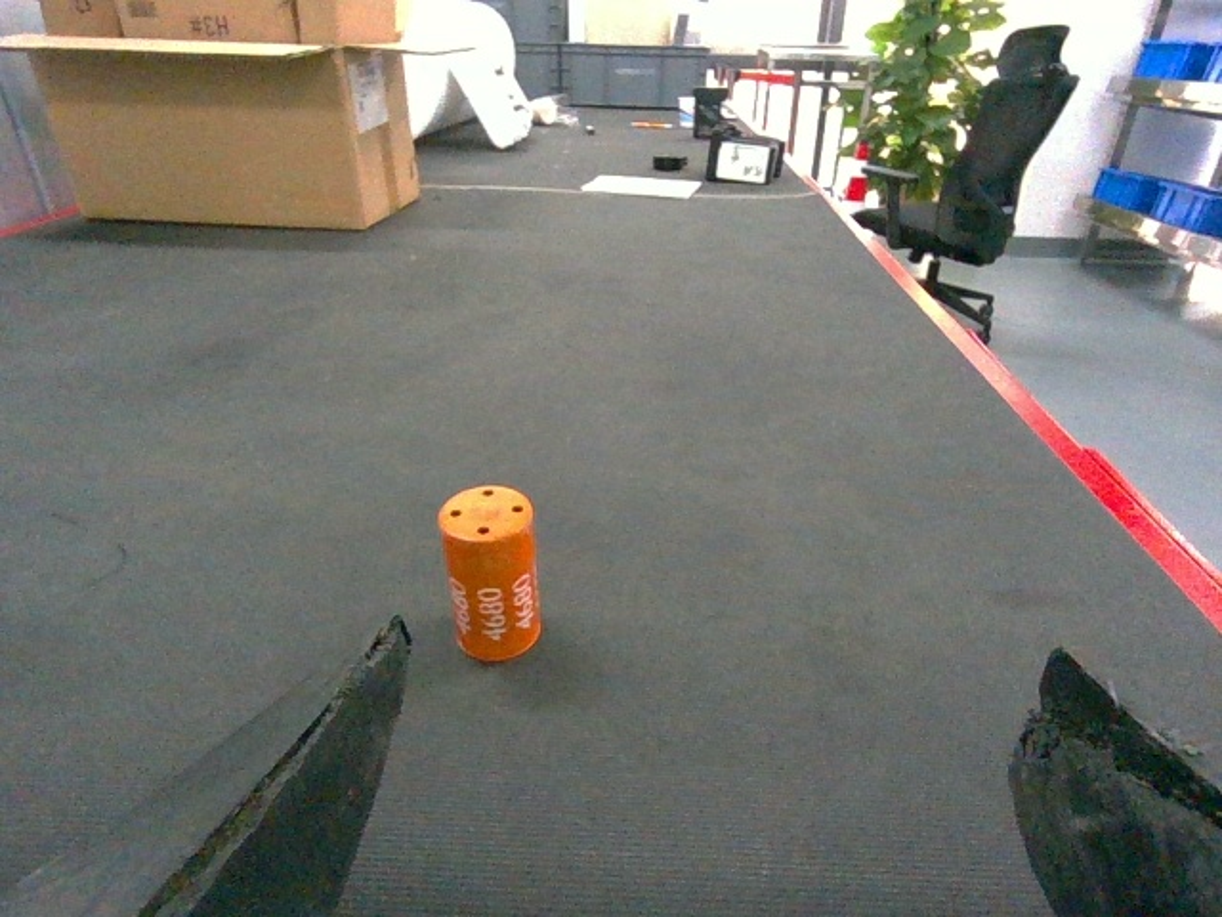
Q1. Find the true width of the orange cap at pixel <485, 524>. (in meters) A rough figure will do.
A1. I'd put it at 0.04m.

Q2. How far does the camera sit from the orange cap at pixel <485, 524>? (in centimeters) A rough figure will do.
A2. 36cm, roughly.

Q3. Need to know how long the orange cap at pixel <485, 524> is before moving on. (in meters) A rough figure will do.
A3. 0.09m end to end.

